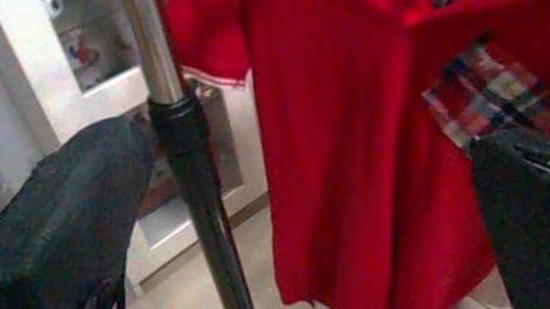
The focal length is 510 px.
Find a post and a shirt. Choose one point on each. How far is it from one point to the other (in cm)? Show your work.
Post: at (161, 83), depth ≈ 26.3 cm
Shirt: at (360, 58), depth ≈ 44.5 cm
Offset in the image plane ≈ 14.0 cm
Depth offset = 44.5 − 26.3 = 18.2 cm
Total distance = √(offset in the image plane² + depth offset²) = √(14.0² + 18.2²) = 23.0 cm
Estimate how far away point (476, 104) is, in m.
0.413
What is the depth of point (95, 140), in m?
0.082
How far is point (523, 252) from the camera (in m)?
0.084
